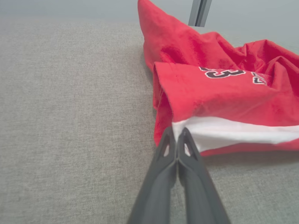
> The spot at (153, 44) or the spot at (94, 193), farther from camera? Answer in a sentence.
Between the spot at (153, 44) and the spot at (94, 193), the object deeper in the scene is the spot at (153, 44).
> distance camera the white hem at (240, 131)
Answer in a sentence.
The distance between the lens and the white hem at (240, 131) is 120 mm.
> Depth reading at the spot at (122, 32)? Answer in a sentence.
In camera coordinates, the spot at (122, 32) has a depth of 300 mm.
> Which is further into the scene, the spot at (204, 52) or the spot at (200, 123)? Answer in a sentence.
Of the spot at (204, 52) and the spot at (200, 123), the one with the larger depth is the spot at (204, 52).
